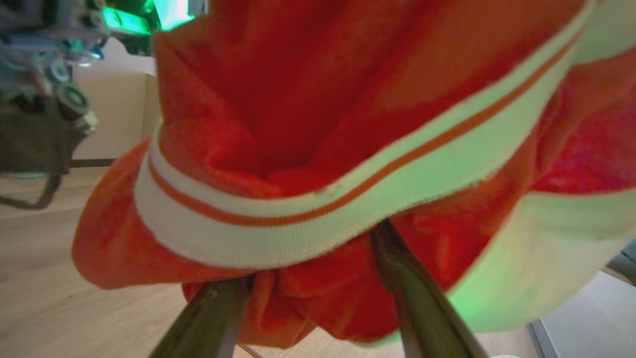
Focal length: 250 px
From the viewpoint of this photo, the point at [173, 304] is 0.673 m away.
